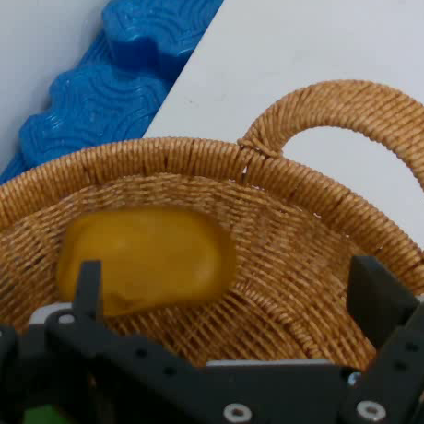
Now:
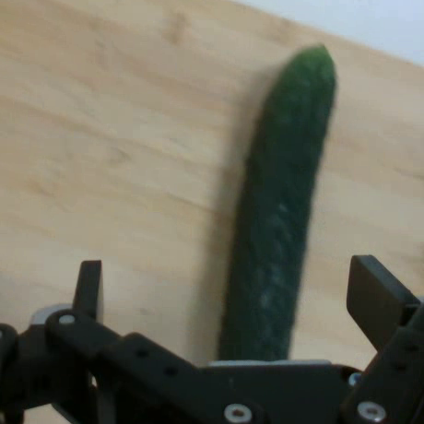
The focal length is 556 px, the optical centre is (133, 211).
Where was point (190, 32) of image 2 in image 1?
out of view
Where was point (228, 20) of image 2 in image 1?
out of view
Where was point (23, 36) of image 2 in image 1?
out of view
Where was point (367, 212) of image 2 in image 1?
out of view
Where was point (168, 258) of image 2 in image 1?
out of view
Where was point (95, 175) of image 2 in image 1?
out of view
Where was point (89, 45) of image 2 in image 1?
out of view
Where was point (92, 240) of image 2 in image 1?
out of view
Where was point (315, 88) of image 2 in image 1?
out of view
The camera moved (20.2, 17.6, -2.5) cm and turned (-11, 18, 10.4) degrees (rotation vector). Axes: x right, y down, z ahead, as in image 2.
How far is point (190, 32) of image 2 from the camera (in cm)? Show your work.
Match in image 1: out of view, so can't triangulate
Depth by eye ≈ 35.0 cm
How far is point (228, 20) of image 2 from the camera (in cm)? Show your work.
Match in image 1: out of view, so can't triangulate
Depth by eye ≈ 35.6 cm
